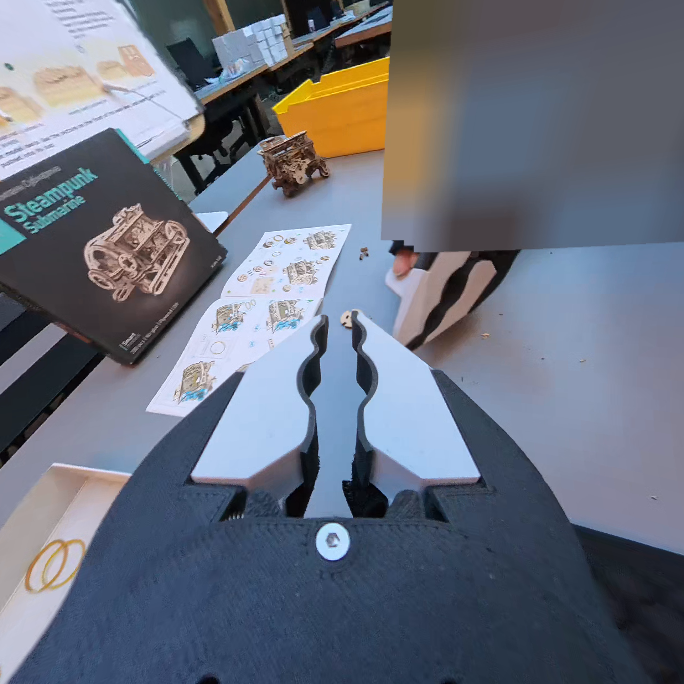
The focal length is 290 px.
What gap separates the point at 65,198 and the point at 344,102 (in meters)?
0.455

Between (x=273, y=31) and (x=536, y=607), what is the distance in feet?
12.650

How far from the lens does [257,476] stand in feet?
0.212

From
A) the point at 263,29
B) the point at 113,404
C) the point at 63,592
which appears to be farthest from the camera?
the point at 263,29

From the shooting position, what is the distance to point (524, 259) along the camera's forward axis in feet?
0.934

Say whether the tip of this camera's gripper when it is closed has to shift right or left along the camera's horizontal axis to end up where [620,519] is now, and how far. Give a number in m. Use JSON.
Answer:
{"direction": "right", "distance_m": 0.146}

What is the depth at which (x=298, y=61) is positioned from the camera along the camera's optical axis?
9.970 feet

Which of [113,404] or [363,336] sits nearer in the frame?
[363,336]

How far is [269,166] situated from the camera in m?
0.487

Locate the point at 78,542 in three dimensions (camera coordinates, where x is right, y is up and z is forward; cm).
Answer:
(-19.1, -14.5, 20.8)

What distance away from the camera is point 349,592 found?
0.146 feet

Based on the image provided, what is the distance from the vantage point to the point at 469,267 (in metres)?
0.211

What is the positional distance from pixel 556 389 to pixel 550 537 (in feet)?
0.599

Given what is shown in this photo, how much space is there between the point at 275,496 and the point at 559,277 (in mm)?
301

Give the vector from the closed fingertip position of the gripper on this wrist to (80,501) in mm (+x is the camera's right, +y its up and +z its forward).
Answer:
(-208, -142, 76)

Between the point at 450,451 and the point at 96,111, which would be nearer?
the point at 450,451

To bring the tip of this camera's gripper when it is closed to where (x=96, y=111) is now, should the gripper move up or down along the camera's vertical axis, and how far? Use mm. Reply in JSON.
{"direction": "up", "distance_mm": 263}

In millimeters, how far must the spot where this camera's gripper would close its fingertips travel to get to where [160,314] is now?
280

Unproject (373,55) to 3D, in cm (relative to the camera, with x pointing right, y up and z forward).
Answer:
(16.4, 151.4, 151.4)

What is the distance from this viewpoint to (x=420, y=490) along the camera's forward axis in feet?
0.206

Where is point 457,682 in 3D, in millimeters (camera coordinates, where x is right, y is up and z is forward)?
(15, -44, 37)

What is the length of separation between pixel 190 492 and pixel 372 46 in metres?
2.082

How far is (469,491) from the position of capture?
0.062m

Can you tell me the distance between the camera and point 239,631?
41mm

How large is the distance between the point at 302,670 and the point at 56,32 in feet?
1.905

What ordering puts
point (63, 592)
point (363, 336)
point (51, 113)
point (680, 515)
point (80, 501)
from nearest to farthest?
1. point (363, 336)
2. point (680, 515)
3. point (63, 592)
4. point (80, 501)
5. point (51, 113)
